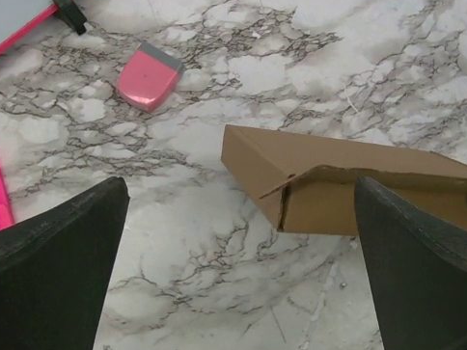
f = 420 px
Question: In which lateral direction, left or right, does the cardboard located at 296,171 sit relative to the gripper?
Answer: Right, as far as I can tell.

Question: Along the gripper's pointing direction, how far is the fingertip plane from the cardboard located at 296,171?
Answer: 40 mm or so.

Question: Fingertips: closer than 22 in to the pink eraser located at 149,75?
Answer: Yes

